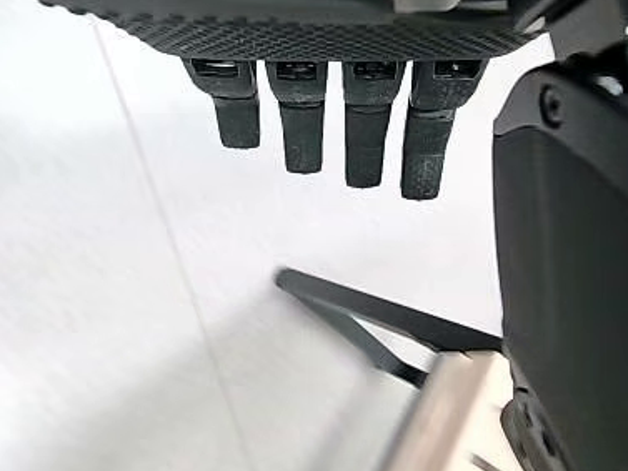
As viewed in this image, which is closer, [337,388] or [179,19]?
[179,19]

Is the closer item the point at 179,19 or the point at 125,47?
the point at 179,19

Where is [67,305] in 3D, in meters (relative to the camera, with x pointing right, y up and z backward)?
(-0.278, -0.078, -0.580)

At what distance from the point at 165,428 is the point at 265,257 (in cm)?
25.3

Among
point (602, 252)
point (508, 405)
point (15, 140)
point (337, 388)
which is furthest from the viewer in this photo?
point (337, 388)

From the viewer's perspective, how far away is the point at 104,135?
0.58m

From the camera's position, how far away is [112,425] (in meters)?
0.61

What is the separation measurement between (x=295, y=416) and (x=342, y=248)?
26.4 cm

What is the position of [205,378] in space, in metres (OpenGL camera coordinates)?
(-0.143, -0.188, -0.677)

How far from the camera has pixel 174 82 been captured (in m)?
0.62

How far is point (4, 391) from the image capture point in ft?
1.82

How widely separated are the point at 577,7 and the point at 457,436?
36.1cm

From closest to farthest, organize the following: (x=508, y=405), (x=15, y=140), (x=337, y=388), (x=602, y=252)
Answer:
1. (x=602, y=252)
2. (x=508, y=405)
3. (x=15, y=140)
4. (x=337, y=388)

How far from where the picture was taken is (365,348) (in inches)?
32.66

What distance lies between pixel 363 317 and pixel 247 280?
0.612 ft

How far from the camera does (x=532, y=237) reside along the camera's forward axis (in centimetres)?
7.5

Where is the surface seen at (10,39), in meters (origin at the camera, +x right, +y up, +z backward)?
(-0.315, 0.205, -0.525)

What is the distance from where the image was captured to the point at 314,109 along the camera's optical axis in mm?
160

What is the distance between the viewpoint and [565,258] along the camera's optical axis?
0.223 ft

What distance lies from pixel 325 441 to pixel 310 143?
728 mm

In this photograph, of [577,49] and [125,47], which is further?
[125,47]

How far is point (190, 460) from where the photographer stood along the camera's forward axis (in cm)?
67.4

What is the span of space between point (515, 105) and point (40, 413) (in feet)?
2.09
